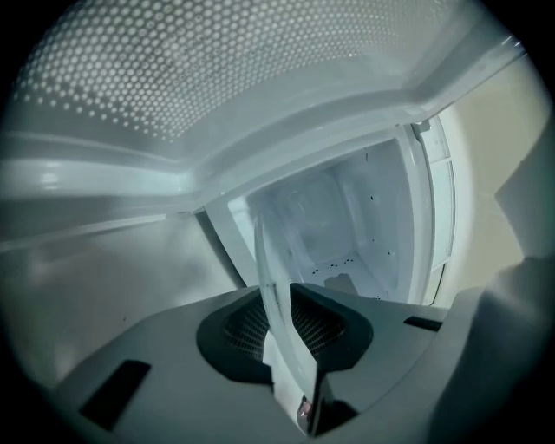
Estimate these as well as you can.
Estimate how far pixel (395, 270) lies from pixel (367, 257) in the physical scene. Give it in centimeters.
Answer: They're about 12.2 cm apart.
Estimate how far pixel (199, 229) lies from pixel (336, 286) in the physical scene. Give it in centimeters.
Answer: They're about 32.6 cm apart.
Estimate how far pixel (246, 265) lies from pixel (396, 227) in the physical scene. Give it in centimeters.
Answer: They're about 23.1 cm apart.
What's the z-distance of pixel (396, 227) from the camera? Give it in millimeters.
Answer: About 168 mm.
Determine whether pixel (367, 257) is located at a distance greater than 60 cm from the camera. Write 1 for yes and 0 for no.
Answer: 0
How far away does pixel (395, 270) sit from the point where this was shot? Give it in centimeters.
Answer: Approximately 19.2 cm.
